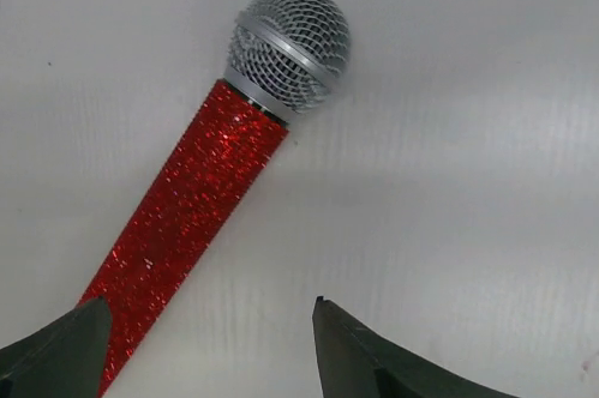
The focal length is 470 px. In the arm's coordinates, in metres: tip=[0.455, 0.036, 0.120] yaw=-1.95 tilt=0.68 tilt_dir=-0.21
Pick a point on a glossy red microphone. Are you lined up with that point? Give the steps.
Glossy red microphone: at (291, 44)
Going straight down, the gripper lands at: (245, 247)
Gap right in the image ≈ 0.022 m
Gap up in the image ≈ 0.088 m
Image right, in the arm's axes = (cos(yaw), sin(yaw)) = (cos(-1.95), sin(-1.95)) = (-0.370, -0.929)
Image up, in the arm's axes = (-sin(yaw), cos(yaw)) = (0.929, -0.370)
Move = gap right × image right + gap up × image up = 0.022 × (-0.370, -0.929) + 0.088 × (0.929, -0.370) = (0.074, -0.053) m
New position = tip + move = (0.455, 0.036) + (0.074, -0.053) = (0.529, -0.017) m
Length of the move = √(0.074² + (-0.053)²) = 0.091 m
Lined up (within 0.02 m)? 0.091 ≥ 0.02, so no
